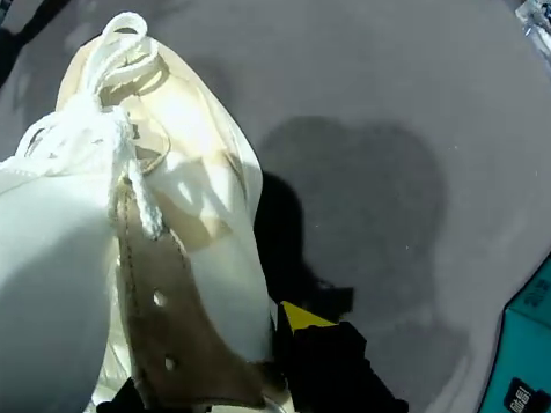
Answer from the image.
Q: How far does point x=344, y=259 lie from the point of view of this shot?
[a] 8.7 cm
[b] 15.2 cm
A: b
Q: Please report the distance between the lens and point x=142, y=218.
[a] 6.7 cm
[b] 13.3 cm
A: a
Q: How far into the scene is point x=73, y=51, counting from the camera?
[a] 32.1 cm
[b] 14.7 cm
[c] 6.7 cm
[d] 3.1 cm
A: b
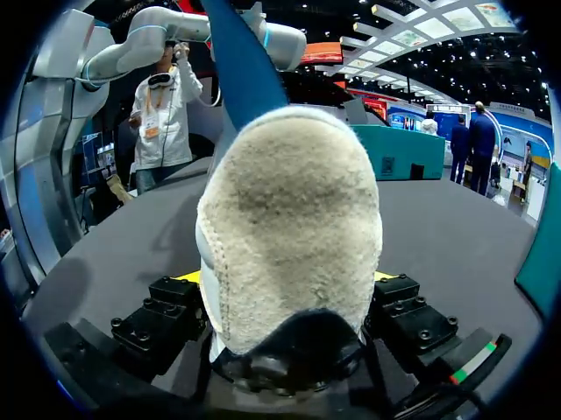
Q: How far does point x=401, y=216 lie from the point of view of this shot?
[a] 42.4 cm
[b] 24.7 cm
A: b
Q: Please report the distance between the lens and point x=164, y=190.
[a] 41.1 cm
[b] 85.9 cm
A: a
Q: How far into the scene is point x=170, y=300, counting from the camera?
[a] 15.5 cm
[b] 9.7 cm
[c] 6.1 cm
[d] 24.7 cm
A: c
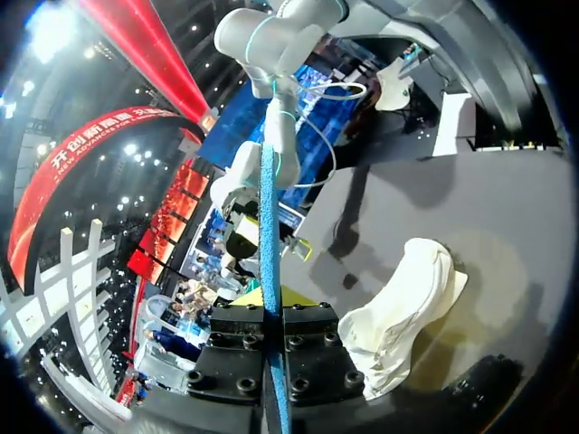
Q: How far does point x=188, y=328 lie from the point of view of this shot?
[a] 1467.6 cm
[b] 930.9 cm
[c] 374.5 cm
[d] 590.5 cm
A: c
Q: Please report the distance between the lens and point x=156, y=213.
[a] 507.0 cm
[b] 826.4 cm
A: a
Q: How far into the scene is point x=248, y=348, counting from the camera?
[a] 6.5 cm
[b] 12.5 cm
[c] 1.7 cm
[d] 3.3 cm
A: a
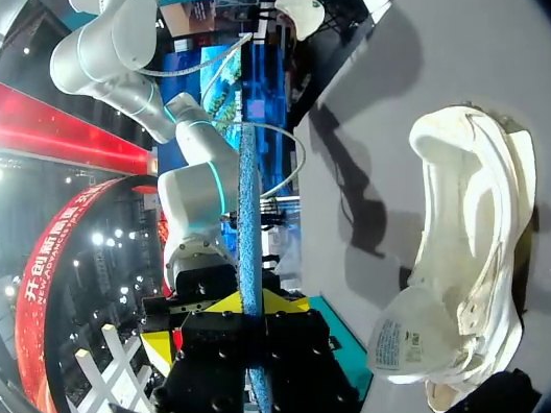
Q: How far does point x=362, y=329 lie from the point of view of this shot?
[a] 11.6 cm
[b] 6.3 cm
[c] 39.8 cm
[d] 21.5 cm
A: c
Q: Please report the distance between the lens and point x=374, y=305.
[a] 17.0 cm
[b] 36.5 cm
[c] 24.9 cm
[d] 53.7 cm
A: b
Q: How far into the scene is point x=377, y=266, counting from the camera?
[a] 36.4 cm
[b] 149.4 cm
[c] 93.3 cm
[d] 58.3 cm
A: a
